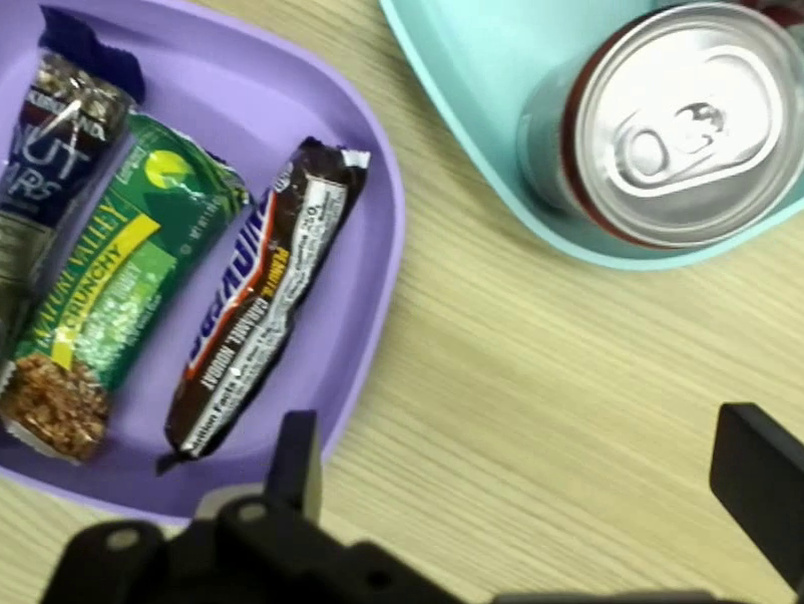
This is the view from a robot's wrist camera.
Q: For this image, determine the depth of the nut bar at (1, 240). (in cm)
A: ~25.8 centimetres.
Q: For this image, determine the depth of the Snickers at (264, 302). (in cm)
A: ~26.2 centimetres.
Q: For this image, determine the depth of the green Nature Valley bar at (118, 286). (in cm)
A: ~26.2 centimetres.
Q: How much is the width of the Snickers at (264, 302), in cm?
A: ~2.9 centimetres.
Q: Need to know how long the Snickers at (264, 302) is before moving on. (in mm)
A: ~126 millimetres.
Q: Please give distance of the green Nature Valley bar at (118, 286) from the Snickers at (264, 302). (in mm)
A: ~52 millimetres.
